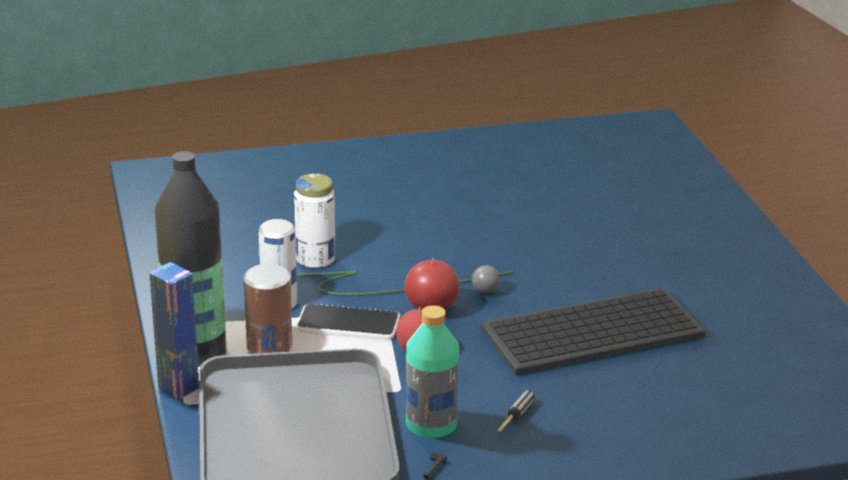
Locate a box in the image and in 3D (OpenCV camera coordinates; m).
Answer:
(174, 330), at (-0.334, 0.121, 2.284)

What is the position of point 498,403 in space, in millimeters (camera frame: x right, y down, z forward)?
(102, 225, 2341)

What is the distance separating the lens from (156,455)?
3400mm

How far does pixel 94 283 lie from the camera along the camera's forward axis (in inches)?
156.79

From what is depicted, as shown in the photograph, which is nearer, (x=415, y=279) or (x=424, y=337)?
(x=424, y=337)

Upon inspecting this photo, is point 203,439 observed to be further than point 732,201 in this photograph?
No

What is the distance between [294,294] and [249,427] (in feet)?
1.026

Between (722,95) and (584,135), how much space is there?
197.1 centimetres

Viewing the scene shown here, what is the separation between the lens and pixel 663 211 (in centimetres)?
283.6

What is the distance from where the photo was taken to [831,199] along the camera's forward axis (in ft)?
14.425

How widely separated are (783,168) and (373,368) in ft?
7.894

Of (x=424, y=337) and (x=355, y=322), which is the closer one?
(x=424, y=337)

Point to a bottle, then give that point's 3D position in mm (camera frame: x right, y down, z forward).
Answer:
(194,249), at (-312, 13, 2319)

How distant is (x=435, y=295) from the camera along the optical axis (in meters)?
2.502

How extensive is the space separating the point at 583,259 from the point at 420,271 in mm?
313

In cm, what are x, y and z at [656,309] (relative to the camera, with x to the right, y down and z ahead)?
(34.5, 10.3, 253.0)

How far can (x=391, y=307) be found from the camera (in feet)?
8.395

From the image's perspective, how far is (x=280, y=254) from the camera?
2489 millimetres

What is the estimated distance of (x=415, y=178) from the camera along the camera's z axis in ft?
9.616
